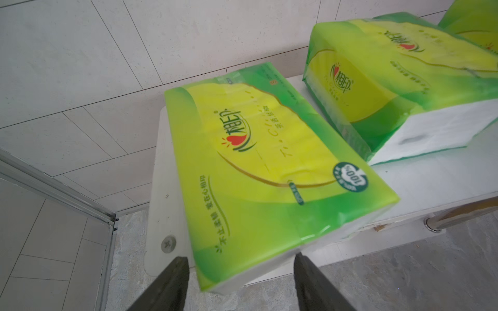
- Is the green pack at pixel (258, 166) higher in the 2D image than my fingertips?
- yes
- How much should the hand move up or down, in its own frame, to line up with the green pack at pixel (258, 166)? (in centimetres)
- up 4.4 cm
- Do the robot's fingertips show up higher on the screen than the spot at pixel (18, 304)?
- yes
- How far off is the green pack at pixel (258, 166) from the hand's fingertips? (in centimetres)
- approx 4.9 cm
